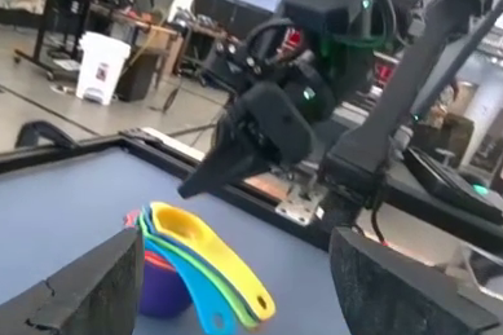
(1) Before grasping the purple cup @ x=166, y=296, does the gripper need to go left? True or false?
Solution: True.
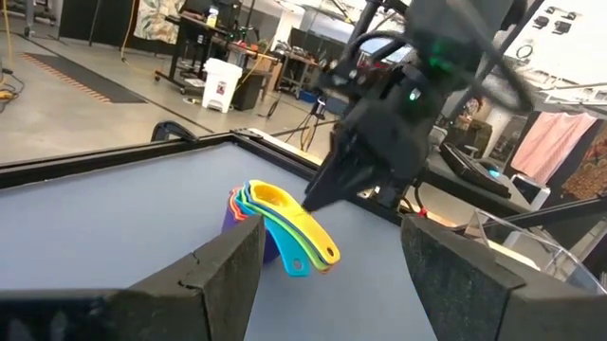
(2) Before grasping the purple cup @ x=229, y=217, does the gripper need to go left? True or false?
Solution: True.
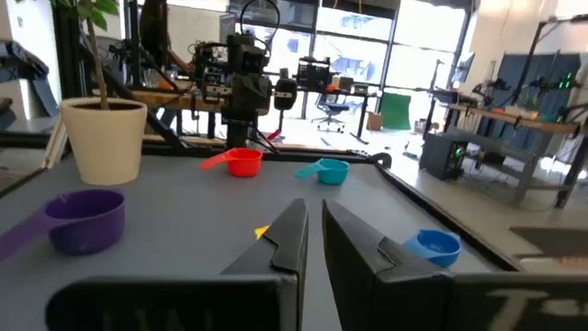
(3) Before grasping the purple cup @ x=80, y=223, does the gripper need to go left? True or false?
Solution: True.
